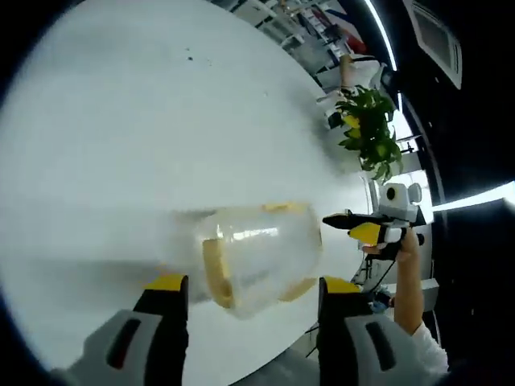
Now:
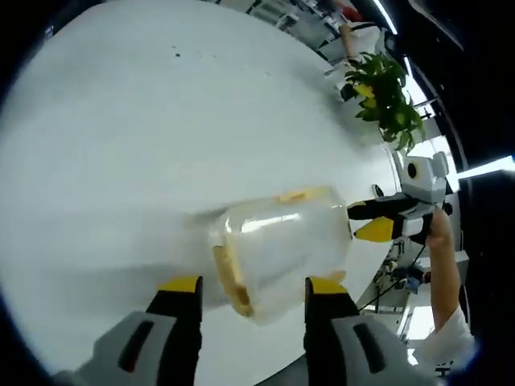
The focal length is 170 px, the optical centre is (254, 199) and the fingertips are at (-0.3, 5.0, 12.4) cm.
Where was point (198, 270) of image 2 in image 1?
[184, 269]
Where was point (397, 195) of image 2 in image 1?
[374, 214]
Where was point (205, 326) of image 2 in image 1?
[190, 325]
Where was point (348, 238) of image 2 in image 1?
[320, 247]
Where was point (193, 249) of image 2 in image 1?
[181, 247]
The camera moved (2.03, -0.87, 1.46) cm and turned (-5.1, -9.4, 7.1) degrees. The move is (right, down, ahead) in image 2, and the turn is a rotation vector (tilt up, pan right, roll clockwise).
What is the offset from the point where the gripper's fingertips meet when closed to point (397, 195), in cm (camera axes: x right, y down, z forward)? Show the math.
Match in image 1: (374, 214)
Lens distortion: too large to triangulate
Depth by eye: about 21.2 cm
Right of the camera: about 24.6 cm
Down from the camera: about -0.8 cm
Offset = (right, down, depth) - fingertips = (24.6, -0.8, 21.2) - (-0.3, 5.0, 12.4) = (24.9, -5.8, 8.8) cm
Between the fingers? no
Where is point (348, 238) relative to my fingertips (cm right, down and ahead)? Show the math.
Match in image 1: (320, 247)
Lens distortion: too large to triangulate
Depth by eye: about 21.3 cm
Right of the camera: about 13.5 cm
Down from the camera: about 5.6 cm
Offset = (right, down, depth) - fingertips = (13.5, 5.6, 21.3) - (-0.3, 5.0, 12.4) = (13.8, 0.6, 8.9) cm
Between the fingers? no
